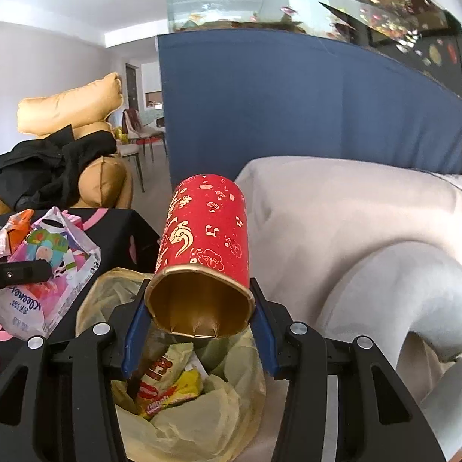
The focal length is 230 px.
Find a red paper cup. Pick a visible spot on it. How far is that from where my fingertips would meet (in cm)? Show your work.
Where the fingertips would meet: pixel (201, 291), depth ~ 12.9 cm
Red paper cup: pixel (197, 293), depth ~ 11.7 cm
Ahead = object depth - fingertip depth = 11.7 - 12.9 = -1.2 cm
Right of the fingertips ~ -0.2 cm
Down from the fingertips ~ -0.2 cm
Straight-line distance = sqrt(ahead**2 + right**2 + down**2) = sqrt((-1.2)**2 + (-0.2)**2 + (-0.2)**2) = 1.2 cm
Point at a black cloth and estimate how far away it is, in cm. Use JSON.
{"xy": [37, 175], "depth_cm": 69.8}
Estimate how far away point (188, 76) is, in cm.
36.9
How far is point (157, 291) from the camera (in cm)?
10.4
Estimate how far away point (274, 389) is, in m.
0.221
